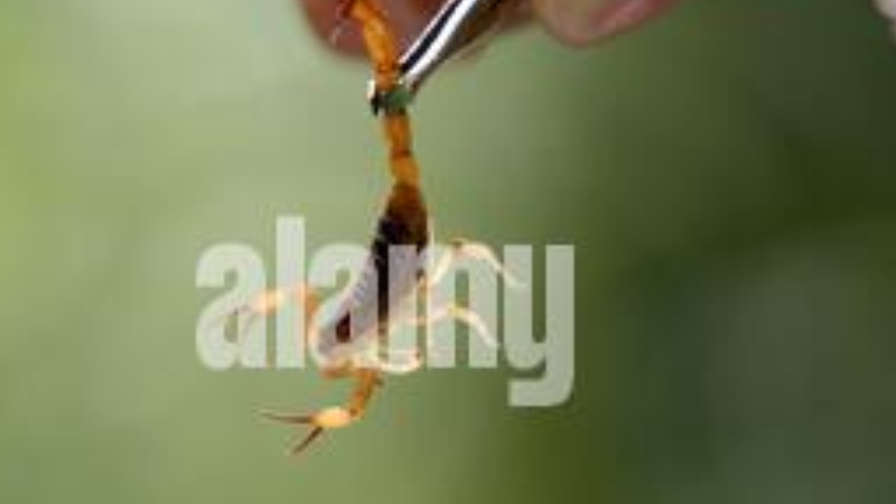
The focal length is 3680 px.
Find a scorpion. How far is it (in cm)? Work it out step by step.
Position in the image: (386, 257)
Endpoints: (351, 425), (379, 5)
Size in the image = sqrt((379 - 351)^2 + (425 - 5)^2) = 421 px
Actual size: about 4.7 cm
Depth = focal length * actual size / size in the image = 3680 * 4.7 / 421 = 41.1 cm
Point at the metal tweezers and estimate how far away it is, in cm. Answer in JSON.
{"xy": [470, 15], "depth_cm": 41.9}
